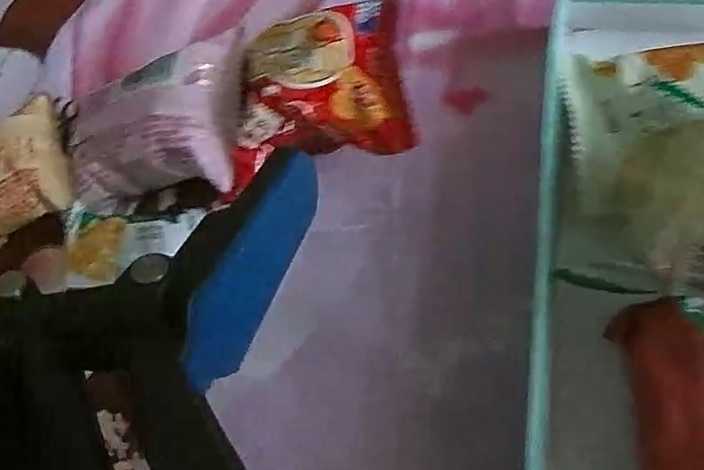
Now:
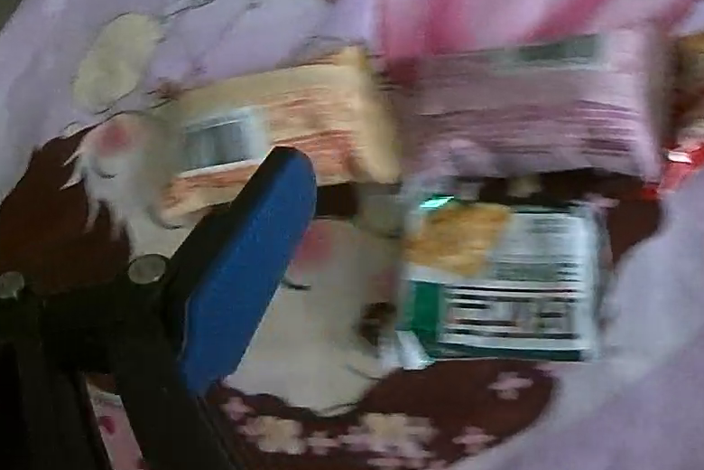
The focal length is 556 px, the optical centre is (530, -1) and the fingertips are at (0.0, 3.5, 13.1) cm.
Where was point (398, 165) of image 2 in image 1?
[70, 193]
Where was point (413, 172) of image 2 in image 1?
[76, 196]
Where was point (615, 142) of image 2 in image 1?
[181, 149]
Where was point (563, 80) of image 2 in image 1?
[146, 99]
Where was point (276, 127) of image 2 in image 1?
out of view
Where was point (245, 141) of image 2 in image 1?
out of view
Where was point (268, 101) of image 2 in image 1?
out of view
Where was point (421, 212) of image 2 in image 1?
[75, 230]
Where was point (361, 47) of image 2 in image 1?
[46, 95]
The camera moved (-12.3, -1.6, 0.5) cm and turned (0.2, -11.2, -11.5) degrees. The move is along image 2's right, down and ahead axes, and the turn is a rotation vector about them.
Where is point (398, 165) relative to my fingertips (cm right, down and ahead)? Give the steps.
In image 1: (70, 193)
Lens distortion: too large to triangulate
Estimated depth ≈ 19.5 cm
Right of the camera ≈ -4.9 cm
Down from the camera ≈ 6.1 cm
Offset = (right, down, depth) − fingertips = (-4.9, 6.1, 19.5) − (0.0, 3.5, 13.1) = (-4.9, 2.6, 6.4) cm
Is that point where the fingertips would close? no
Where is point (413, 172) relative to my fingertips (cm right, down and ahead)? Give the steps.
In image 1: (76, 196)
Lens distortion: too large to triangulate
Estimated depth ≈ 19.2 cm
Right of the camera ≈ -4.2 cm
Down from the camera ≈ 6.3 cm
Offset = (right, down, depth) − fingertips = (-4.2, 6.3, 19.2) − (0.0, 3.5, 13.1) = (-4.2, 2.8, 6.1) cm
Is that point where the fingertips would close? no
